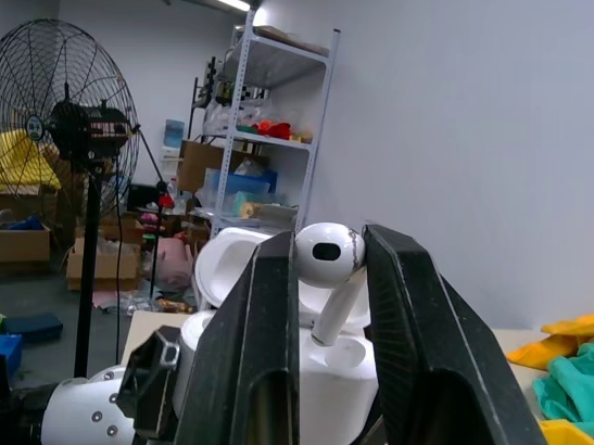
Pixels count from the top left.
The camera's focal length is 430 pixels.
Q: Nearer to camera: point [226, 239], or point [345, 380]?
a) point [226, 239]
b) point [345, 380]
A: b)
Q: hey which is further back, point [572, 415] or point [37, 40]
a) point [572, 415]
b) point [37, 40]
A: b)
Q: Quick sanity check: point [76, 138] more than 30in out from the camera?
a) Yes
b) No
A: a)
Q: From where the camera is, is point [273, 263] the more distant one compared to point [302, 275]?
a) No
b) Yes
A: a)
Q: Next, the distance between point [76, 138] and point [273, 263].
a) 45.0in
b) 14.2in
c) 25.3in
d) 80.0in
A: a)
